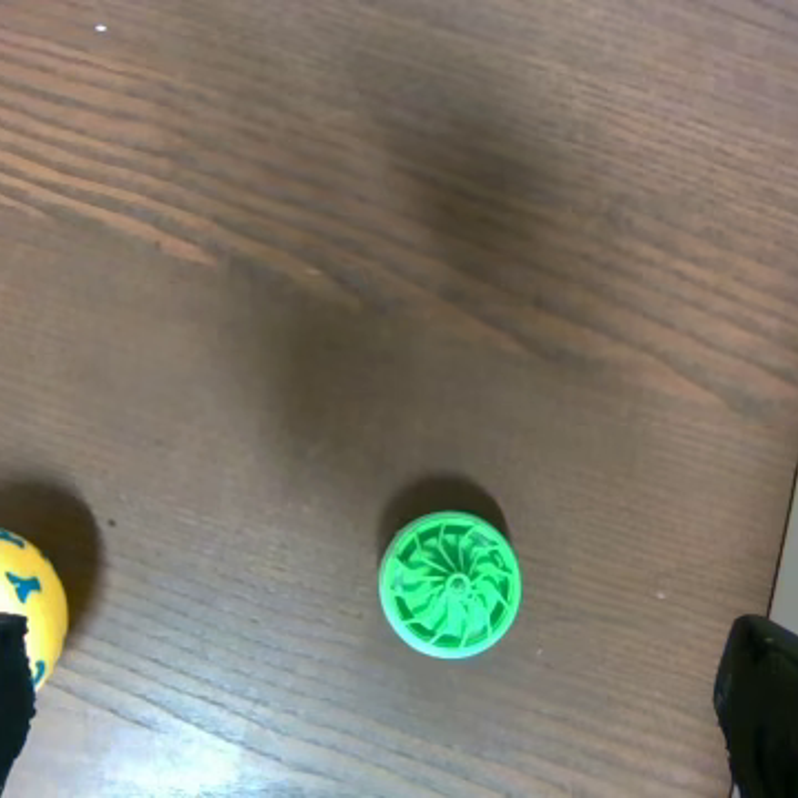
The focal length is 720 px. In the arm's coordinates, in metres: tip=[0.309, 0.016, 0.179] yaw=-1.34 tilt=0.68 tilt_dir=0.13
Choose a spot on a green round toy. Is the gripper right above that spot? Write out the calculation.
Green round toy: at (451, 577)
Going straight down, the gripper lands at: (320, 591)
Error right in the image ~ 0.046 m
Error up in the image ~ 0.007 m
Image right, in the arm's axes = (cos(yaw), sin(yaw)) = (cos(-1.34), sin(-1.34)) = (0.229, -0.973)
Image up, in the arm's axes = (-sin(yaw), cos(yaw)) = (0.973, 0.229)
Move = error right * image right + error up * image up = 0.046 * (0.229, -0.973) + 0.007 * (0.973, 0.229) = (0.017, -0.043) m
Target = tip + move = (0.309, 0.016) + (0.017, -0.043) = (0.326, -0.027) m
Length of the move = sqrt(0.017**2 + (-0.043)**2) = 0.046 m
Lined up (within 0.02 m)? 0.046 >= 0.02, so no
